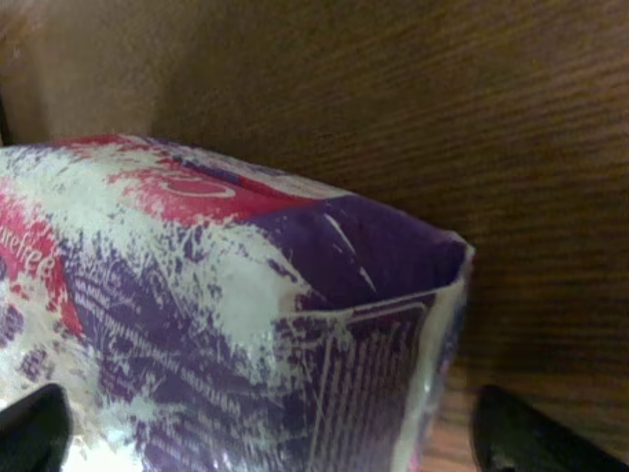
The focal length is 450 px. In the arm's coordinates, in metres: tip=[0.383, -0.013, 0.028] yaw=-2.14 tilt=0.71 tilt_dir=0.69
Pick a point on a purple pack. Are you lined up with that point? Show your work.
Purple pack: pixel (230, 300)
Where the gripper would land, going straight down: (263, 409)
Error right in the image ≈ 0.010 m (measured parallel to the ground, though from here the point appears left of the landing spot)
Error up in the image ≈ 0.031 m
Image right, in the arm's axes = (cos(yaw), sin(yaw)) = (cos(-2.14), sin(-2.14)) = (-0.539, -0.842)
Image up, in the arm's axes = (-sin(yaw), cos(yaw)) = (0.842, -0.539)
Move = error right × image right + error up × image up = 0.010 × (-0.539, -0.842) + 0.031 × (0.842, -0.539) = (0.021, -0.025) m
Goal = tip + move = (0.383, -0.013) + (0.021, -0.025) = (0.404, -0.038) m
Distance to move = √(0.021² + (-0.025)²) = 0.033 m
Lined up (within 0.02 m)? 0.033 ≥ 0.02, so no
